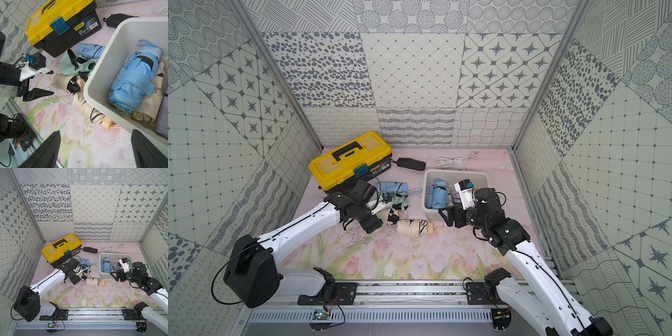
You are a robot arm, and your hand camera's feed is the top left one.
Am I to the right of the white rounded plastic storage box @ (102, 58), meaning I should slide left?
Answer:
no
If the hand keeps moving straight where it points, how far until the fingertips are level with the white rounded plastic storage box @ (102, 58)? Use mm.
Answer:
around 155 millimeters
